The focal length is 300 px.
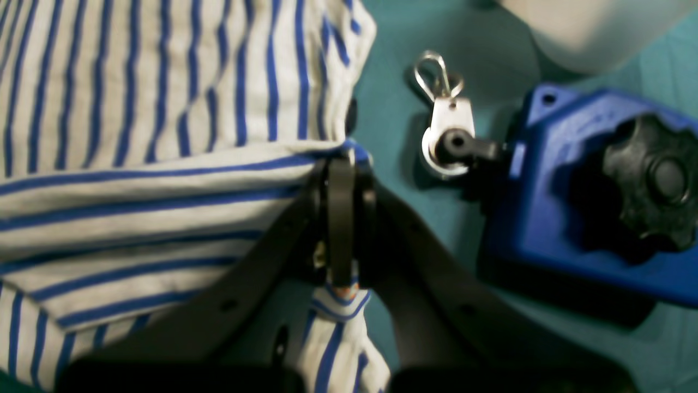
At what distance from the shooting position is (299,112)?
17.1 centimetres

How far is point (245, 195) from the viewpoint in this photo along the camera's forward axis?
0.144 metres

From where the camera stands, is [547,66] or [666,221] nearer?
[666,221]

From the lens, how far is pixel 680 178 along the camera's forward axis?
0.129 metres

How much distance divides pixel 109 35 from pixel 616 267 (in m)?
0.291

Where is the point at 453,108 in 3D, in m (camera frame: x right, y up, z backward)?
(0.057, 0.049, -0.166)

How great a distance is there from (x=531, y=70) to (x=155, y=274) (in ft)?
0.829

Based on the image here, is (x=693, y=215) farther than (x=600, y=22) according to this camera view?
No

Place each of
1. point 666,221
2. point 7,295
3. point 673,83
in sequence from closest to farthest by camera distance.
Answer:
point 666,221
point 7,295
point 673,83

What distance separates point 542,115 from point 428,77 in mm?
67

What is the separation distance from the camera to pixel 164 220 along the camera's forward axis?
141 mm

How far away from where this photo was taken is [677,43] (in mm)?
199

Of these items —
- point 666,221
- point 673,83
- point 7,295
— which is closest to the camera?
point 666,221

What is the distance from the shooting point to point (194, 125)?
167 millimetres

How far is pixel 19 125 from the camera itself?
158mm

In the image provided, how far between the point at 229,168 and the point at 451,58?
0.148m

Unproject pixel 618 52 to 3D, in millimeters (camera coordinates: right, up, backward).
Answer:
(156, 84, -171)

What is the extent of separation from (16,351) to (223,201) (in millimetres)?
142

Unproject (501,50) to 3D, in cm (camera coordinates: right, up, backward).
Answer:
(9.6, 9.3, -18.9)

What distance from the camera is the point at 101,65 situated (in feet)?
0.537

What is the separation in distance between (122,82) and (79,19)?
0.149 ft

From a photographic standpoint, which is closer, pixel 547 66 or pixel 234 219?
pixel 234 219

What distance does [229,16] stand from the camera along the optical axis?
0.556 feet
